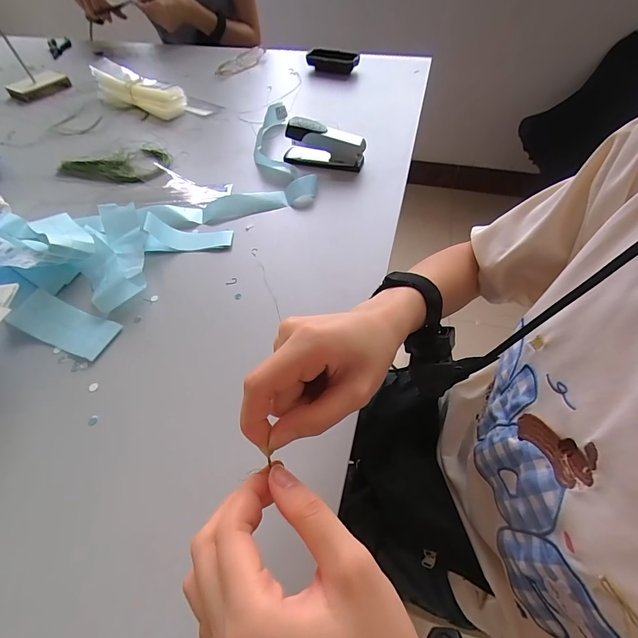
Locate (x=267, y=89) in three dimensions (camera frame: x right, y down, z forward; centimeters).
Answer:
(-10.8, -48.1, 72.0)

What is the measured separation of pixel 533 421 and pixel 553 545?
0.07 meters

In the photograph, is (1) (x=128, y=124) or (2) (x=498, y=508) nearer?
(2) (x=498, y=508)

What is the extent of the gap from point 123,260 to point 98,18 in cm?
90.4

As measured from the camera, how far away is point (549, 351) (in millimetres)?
234

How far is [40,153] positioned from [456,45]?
4.075ft

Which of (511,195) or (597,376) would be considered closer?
(597,376)

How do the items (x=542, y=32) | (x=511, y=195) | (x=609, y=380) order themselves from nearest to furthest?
(x=609, y=380), (x=542, y=32), (x=511, y=195)

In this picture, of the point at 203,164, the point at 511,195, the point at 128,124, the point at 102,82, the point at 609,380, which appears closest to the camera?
the point at 609,380

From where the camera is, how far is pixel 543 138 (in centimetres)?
137.0

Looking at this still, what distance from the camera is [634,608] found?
0.530ft

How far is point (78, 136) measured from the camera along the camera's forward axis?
61.5 cm

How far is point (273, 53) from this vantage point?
81.1 centimetres

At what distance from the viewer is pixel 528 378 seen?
250mm

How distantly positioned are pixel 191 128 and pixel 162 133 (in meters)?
0.05

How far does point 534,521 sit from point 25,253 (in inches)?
22.10

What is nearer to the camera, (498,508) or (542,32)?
(498,508)

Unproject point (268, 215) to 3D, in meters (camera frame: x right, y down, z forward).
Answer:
(-0.068, -0.139, 0.463)

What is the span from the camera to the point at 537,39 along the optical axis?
1.20 m

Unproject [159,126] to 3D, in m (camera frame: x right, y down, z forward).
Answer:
(-0.287, -0.346, 0.617)

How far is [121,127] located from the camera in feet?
1.97

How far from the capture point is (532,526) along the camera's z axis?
23.1 centimetres

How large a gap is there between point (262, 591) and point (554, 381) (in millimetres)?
209
